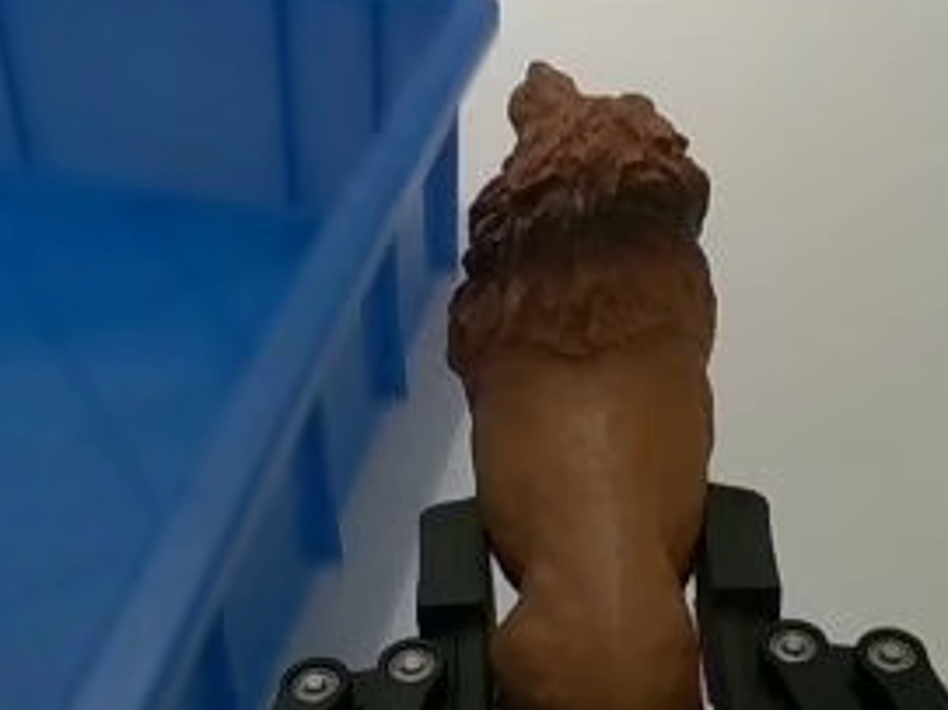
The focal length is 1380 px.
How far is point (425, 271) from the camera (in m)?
0.33
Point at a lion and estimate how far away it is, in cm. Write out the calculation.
Position in the image: (575, 344)
Edge pixels: (470, 444), (711, 444)
Size in pixels = 711 - 470 = 241 px
Physical size ≈ 2.9 cm
Distance = focal length · physical size / size in pixels = 1380 · 2.9 / 241 = 16.6 cm
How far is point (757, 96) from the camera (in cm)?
43.2
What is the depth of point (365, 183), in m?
0.26
